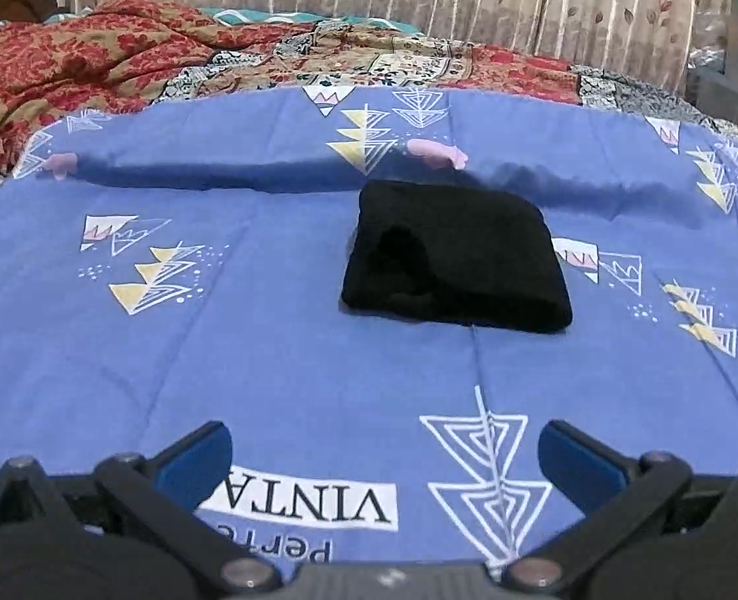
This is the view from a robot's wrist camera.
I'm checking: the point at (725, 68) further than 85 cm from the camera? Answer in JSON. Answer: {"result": true}
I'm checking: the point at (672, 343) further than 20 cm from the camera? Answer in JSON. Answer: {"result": true}
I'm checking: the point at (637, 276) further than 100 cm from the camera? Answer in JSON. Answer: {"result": false}
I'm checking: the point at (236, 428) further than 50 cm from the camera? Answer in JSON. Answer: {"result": false}
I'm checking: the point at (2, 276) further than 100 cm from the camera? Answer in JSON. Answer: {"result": false}
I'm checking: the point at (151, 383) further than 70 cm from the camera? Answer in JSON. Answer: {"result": false}
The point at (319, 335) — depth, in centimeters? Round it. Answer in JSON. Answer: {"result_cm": 43}
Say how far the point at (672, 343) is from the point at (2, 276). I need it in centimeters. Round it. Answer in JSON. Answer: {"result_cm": 75}
